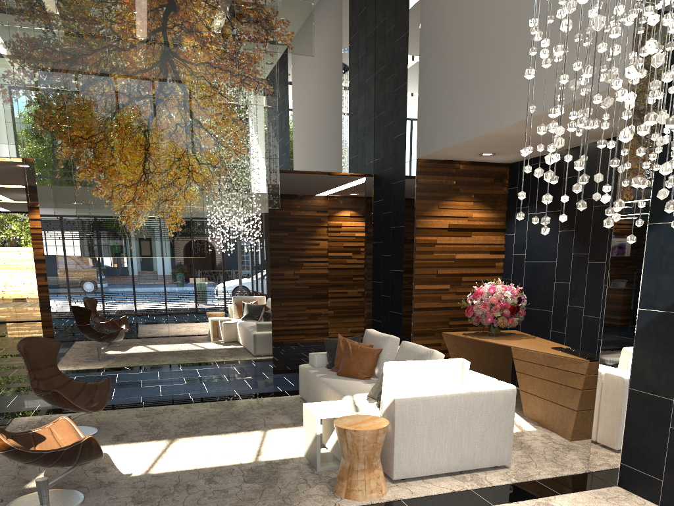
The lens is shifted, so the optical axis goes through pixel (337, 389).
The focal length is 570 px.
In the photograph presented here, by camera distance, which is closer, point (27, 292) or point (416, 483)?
point (416, 483)

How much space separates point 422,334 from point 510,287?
4.12 feet

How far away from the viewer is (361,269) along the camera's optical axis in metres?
11.4

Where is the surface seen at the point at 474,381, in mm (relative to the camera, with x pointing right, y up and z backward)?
(1107, 67, -4555)

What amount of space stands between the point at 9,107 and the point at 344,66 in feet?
13.6

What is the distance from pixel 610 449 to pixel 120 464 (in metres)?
3.83

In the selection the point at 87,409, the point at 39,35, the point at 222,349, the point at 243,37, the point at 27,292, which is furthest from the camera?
the point at 27,292

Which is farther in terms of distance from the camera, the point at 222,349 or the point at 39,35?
the point at 222,349

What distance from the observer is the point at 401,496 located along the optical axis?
4002 mm

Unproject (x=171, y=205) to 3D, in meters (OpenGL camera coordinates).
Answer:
(-1.88, 2.09, -6.45)

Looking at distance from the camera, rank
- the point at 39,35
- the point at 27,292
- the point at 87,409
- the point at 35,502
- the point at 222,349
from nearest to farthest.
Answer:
the point at 35,502 → the point at 87,409 → the point at 39,35 → the point at 222,349 → the point at 27,292

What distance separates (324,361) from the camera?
647 centimetres

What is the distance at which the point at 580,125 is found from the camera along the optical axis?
232 centimetres

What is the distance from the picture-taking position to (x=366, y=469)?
12.9 feet

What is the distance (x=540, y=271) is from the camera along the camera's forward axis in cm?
677

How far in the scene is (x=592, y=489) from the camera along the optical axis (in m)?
4.14

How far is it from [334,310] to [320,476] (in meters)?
7.34

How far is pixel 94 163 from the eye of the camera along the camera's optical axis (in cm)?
612

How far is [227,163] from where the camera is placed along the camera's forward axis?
6.55 metres

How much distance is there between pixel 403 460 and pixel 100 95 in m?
5.04

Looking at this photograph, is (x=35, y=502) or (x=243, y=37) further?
(x=243, y=37)

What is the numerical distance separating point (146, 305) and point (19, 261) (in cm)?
964

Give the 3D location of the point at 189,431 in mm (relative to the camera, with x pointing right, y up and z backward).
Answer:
(-1439, -406, -5528)
